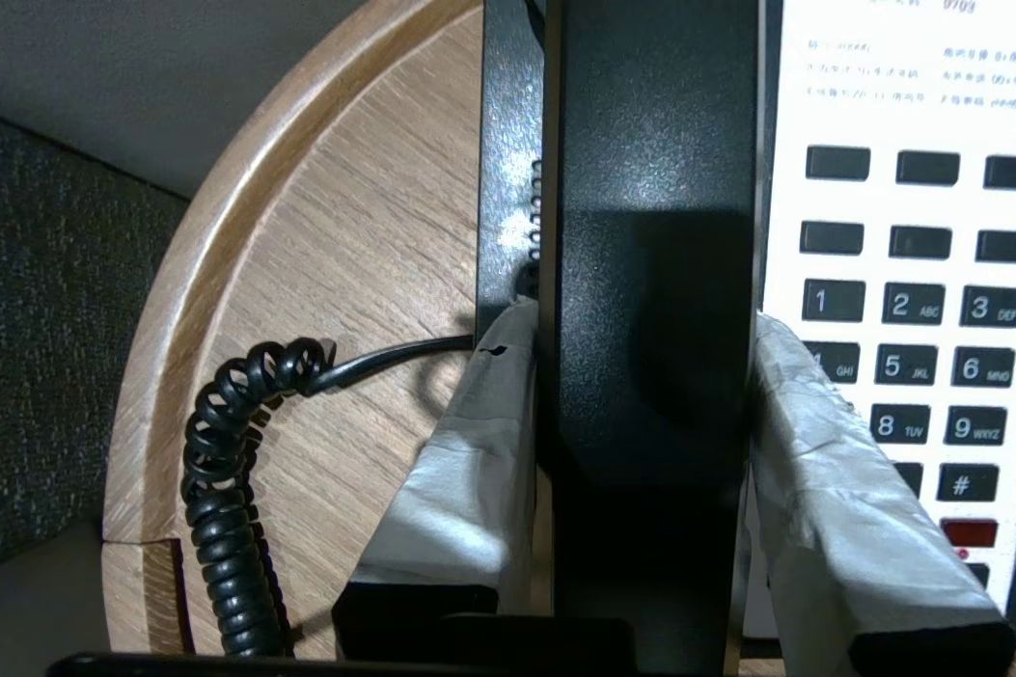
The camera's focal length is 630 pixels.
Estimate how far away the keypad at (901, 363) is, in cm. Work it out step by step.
Real span ≈ 1.5 cm
Endpoints: (877, 363), (935, 365)
Apparent span = sqrt((935 - 877)^2 + (365 - 363)^2) = 58 px
Distance = focal length * real span / apparent span = 630 * 1.5 / 58 = 16.3 cm
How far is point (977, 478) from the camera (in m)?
0.161
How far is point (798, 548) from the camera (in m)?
0.089
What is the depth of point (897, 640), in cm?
6.9
